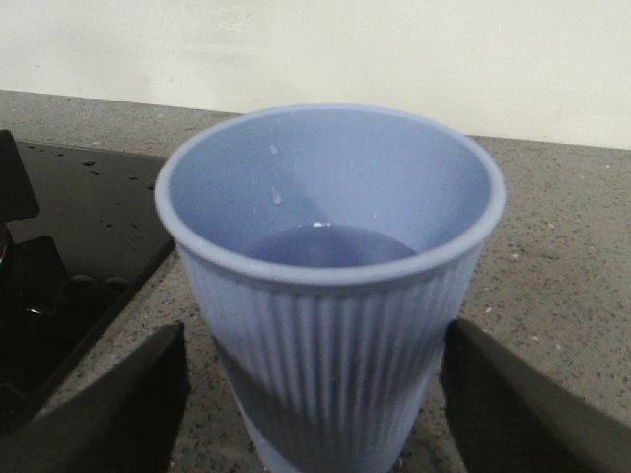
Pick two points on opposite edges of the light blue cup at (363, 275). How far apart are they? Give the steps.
Actual size ≈ 8.8 cm
Endpoints: (294, 106), (418, 409)
Apparent size = √((418 − 294)² + (409 − 106)²) = 327 px
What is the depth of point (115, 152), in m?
0.35
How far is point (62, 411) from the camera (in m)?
0.08
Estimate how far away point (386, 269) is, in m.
0.09
